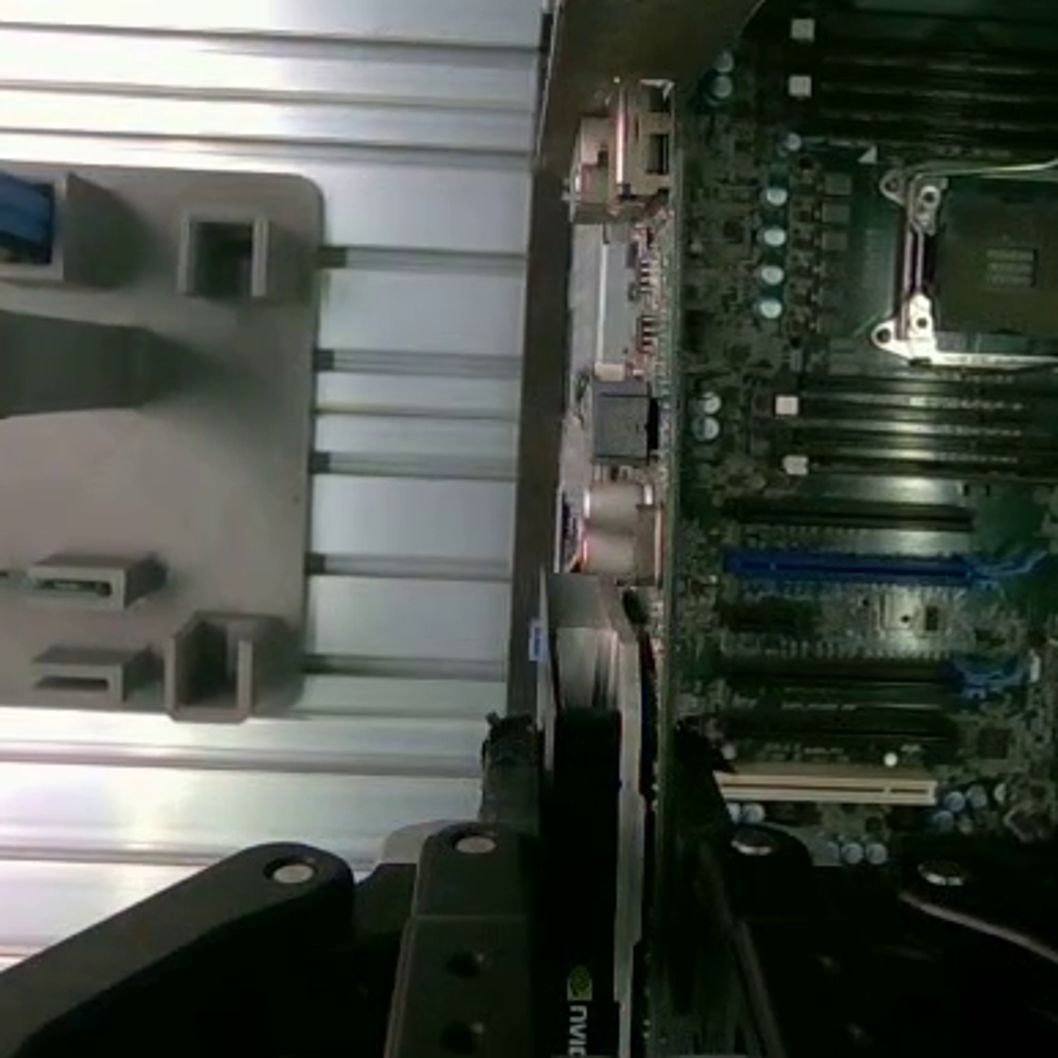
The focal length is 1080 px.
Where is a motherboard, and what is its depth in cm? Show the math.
Position in the image: (1007, 352)
Edge pixels: (940, 834), (1031, 28)
Span in pixels = sqrt((1031 - 940)^2 + (834 - 28)^2) = 811 px
Physical span: about 30.3 cm
Distance = focal length * physical span / span in pixels = 1080 * 30.3 / 811 = 40.4 cm
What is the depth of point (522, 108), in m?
0.415
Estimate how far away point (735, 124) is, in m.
0.396
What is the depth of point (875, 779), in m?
0.401
